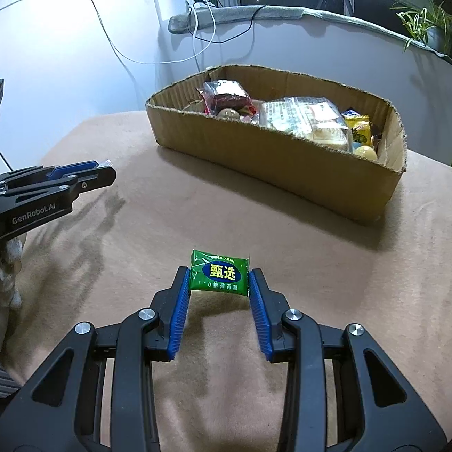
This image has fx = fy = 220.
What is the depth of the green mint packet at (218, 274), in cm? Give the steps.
True size ≈ 2.1 cm
Endpoints: (217, 291), (221, 255)
Size in the image = √((221 - 217)² + (291 - 255)²) = 36 px
Distance from the camera = focal length · true size / size in the image = 220 · 2.1 / 36 = 12.8 cm
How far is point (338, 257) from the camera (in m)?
0.140
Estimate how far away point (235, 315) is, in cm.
12.7
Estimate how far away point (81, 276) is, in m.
0.154
